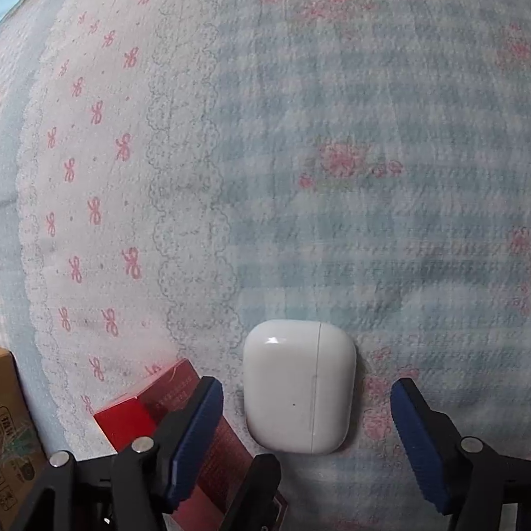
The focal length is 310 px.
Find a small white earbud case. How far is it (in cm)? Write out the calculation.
Pixel: (299, 386)
Edges: (242, 382), (354, 391)
Apparent span = sqrt((354 - 242)^2 + (391 - 382)^2) = 112 px
Actual span: about 4.3 cm
Distance from the camera = focal length * actual span / apparent span = 310 * 4.3 / 112 = 11.9 cm
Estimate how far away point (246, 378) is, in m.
0.117
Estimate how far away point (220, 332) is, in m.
0.130
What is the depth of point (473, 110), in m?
0.090
